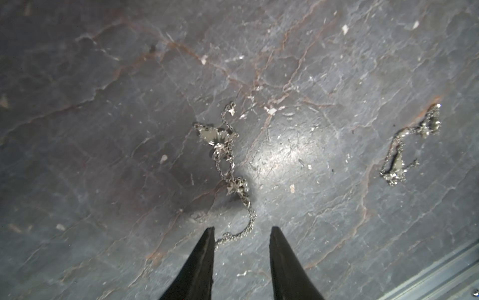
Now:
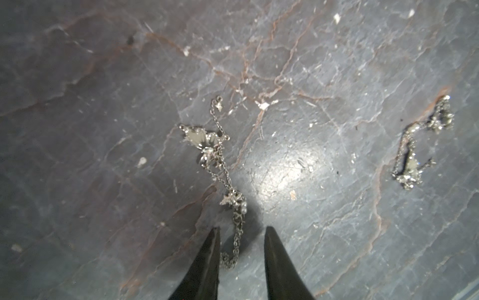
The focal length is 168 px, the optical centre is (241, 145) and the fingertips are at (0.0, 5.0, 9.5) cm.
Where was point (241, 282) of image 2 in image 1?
[245, 257]
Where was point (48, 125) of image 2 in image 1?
[81, 126]
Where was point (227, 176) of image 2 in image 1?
[236, 171]
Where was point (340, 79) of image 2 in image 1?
[342, 87]
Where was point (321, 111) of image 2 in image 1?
[322, 117]
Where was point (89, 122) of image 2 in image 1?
[117, 123]
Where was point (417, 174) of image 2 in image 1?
[402, 173]
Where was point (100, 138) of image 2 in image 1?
[127, 138]
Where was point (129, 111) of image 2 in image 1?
[152, 114]
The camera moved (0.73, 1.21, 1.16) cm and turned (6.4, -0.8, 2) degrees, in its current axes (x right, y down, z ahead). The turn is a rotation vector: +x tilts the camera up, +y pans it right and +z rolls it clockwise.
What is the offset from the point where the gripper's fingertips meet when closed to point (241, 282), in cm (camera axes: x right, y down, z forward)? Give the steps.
Same point in image 1: (245, 257)
Lens distortion: small
Corrected for the turn = (245, 257) rotated by (-6.4, 0.8, -2) degrees = (252, 286)
Parallax in x = 252 - 241 = 11 px
Pixels from centre = 252 - 241 = 11 px
Depth = (focal length * move right - pixels from centre * move ahead) / parallax = (168 * 0.73 - 11 * 1.16) / 11 = (122.64 - 12.76) / 11 = 109.88 / 11 = 10.0 cm
Right of the camera: about 0.0 cm
Down from the camera: about 7.7 cm
Offset = (right, down, depth) - fingertips = (0.0, 7.7, 10.0) - (0.0, 5.0, 9.5) = (0.0, 2.7, 0.5) cm
Is that point where the fingertips would close? no
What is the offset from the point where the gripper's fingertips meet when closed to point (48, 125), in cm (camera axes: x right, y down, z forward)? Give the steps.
Same point in image 1: (81, 126)
Lens distortion: small
Corrected for the turn = (81, 126) rotated by (-6.4, 0.8, -2) degrees = (86, 150)
Parallax in x = 86 - 48 = 38 px
Pixels from centre = 86 - 241 = -155 px
Depth = (focal length * move right - pixels from centre * move ahead) / parallax = (168 * 0.73 - (-155) * 1.16) / 38 = (122.64 - (-179.8)) / 38 = 302.44 / 38 = 8.0 cm
Right of the camera = (x - centre x) * depth / focal length = (48 - 241) * 8.0 / 168 = -9.2 cm
Down from the camera = (y - centre y) * depth / focal length = (125 - 145) * 8.0 / 168 = -1.0 cm
Offset = (right, down, depth) - fingertips = (-9.2, -1.0, 8.0) - (0.0, 5.0, 9.5) = (-9.2, -6.0, -1.5) cm
Is that point where the fingertips would close? no
